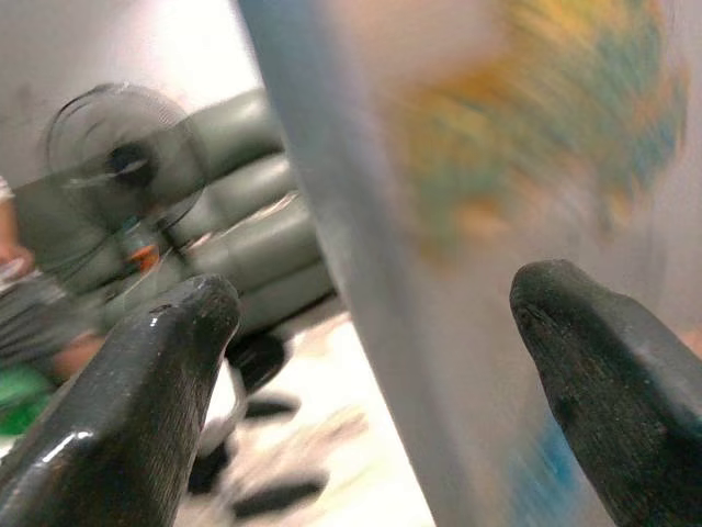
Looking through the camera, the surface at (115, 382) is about six centimetres away.
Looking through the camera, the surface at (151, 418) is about six centimetres away.
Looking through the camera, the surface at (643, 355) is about six centimetres away.
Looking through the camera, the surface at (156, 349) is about seven centimetres away.
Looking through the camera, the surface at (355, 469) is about eighty-seven centimetres away.
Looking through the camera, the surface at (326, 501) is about eighty-four centimetres away.
